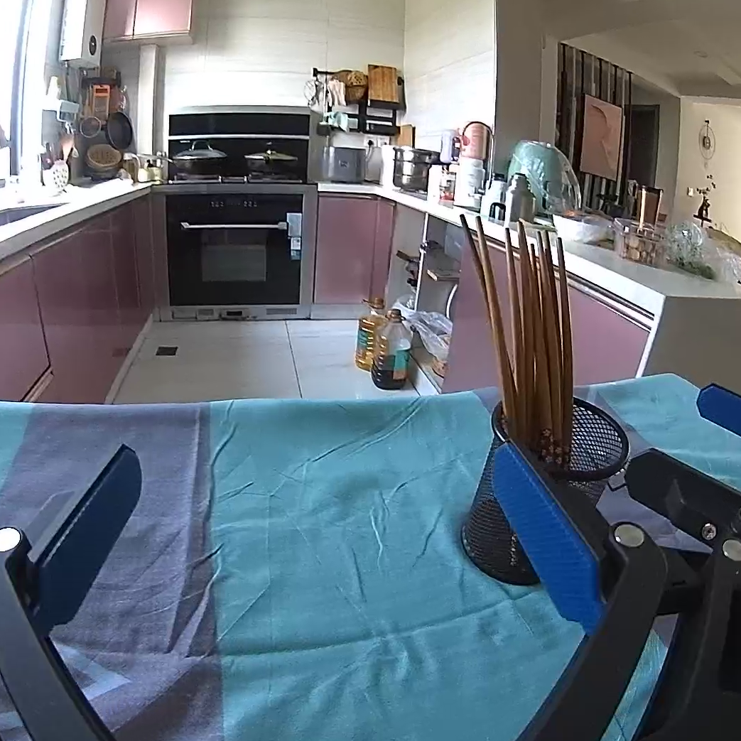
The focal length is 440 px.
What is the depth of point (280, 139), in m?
2.388
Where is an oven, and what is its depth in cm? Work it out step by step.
Position in the image: (239, 251)
Edges: (157, 251), (313, 251)
Size in pixels = 313 − 157 = 156 px
Real size ≈ 83.7 cm
Depth = focal length × real size / size in pixels = 440 × 83.7 / 156 = 236.1 cm
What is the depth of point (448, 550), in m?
0.245
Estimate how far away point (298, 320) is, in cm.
245.1
